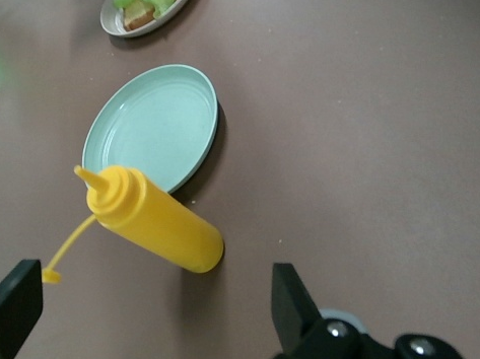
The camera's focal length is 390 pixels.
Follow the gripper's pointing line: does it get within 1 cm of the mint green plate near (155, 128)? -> no
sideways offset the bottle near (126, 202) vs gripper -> The TCP must translate sideways to align with the bottle near (126, 202), by 2.8 cm left.
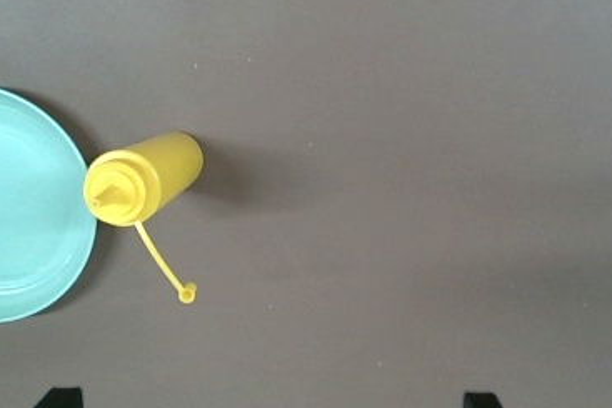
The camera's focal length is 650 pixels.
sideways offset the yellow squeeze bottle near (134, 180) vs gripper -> The TCP must translate sideways to align with the yellow squeeze bottle near (134, 180), by 9.7 cm left.
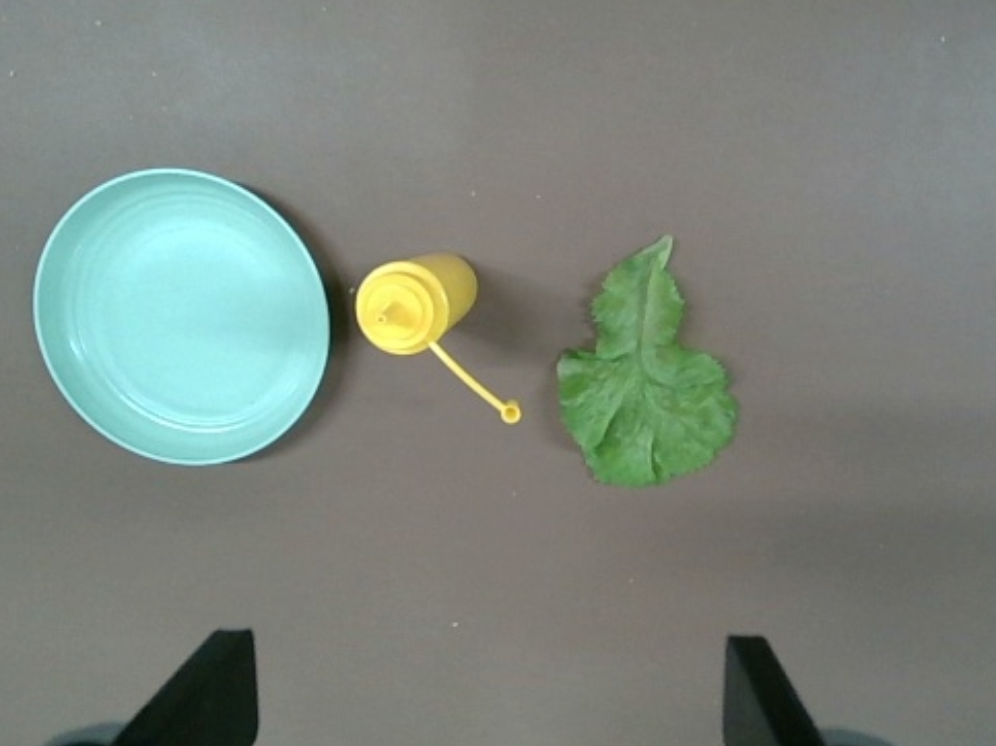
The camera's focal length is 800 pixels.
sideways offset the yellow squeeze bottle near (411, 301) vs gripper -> The TCP must translate sideways to align with the yellow squeeze bottle near (411, 301), by 5.6 cm left.
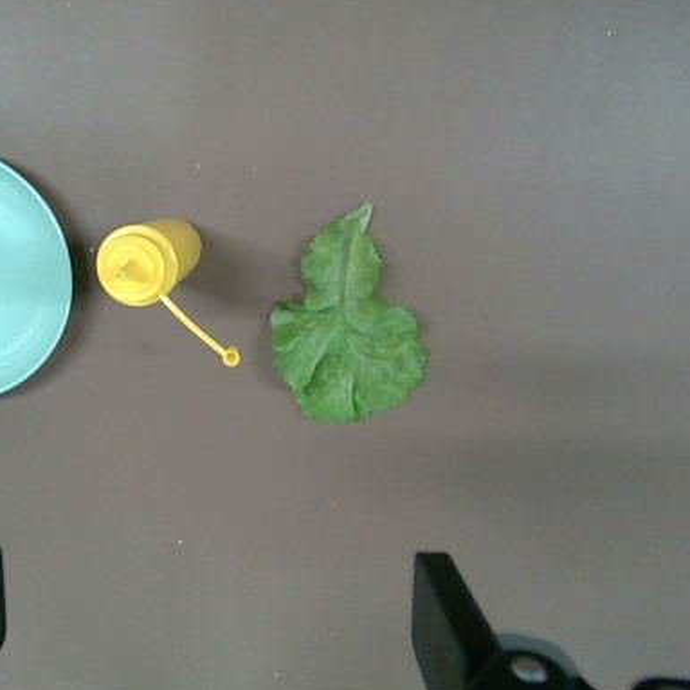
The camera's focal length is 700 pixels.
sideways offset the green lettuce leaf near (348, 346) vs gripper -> The TCP must translate sideways to align with the green lettuce leaf near (348, 346), by 8.2 cm right.
